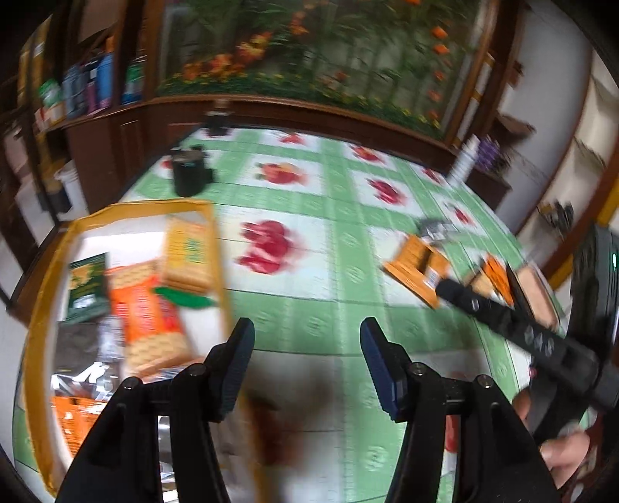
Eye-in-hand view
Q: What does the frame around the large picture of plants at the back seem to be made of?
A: It seems to be made of dark brown wood.
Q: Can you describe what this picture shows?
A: A black gripper reaches over a table with a green and white checked, flower-patterned cover, with a yellow-edged tray of snack packets on the left, more packets on the right, and a hand holding a black device at the right edge.
Q: Say the depth of point (104, 246). [millimeters] Reply in plain English.
A: Point (104, 246) lies at roughly 202 millimetres from the camera.
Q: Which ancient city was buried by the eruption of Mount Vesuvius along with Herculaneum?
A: Pompeii was buried along with Herculaneum in AD 79.
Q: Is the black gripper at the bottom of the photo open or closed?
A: The gripper is open, with a clear gap between its two fingers.
Q: Compare point (214, 302) with the orange cracker packet located at (149, 321): which one is closer to the camera? Reply in plain English.
A: Of the two, point (214, 302) and the orange cracker packet located at (149, 321), the one nearest the camera is the orange cracker packet located at (149, 321).
